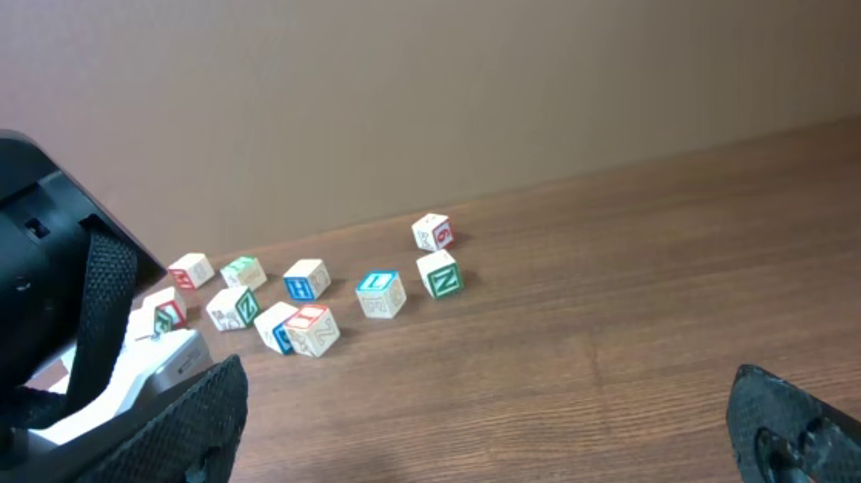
The depth of the airplane cube located at column 381, row 296 is 44 centimetres.
The pale wooden cube located at column 313, row 329 measures 4 centimetres across.
The span of the airplane cube located at column 381, row 296 from edge to edge is 4 centimetres.
